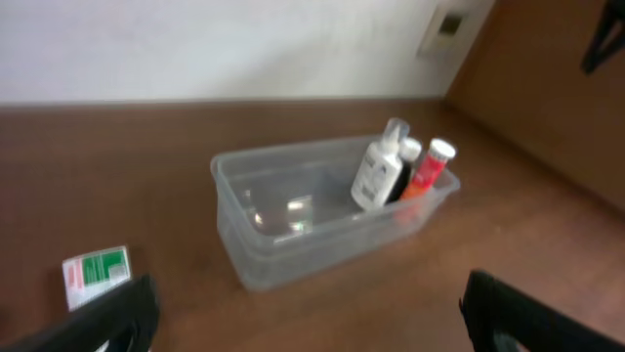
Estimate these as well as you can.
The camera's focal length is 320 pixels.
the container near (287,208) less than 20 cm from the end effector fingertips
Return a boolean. False
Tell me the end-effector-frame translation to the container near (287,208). 3.6 cm left, 17.0 cm down and 31.8 cm forward
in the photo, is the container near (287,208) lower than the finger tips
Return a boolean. False
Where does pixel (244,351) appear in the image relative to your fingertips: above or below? Below
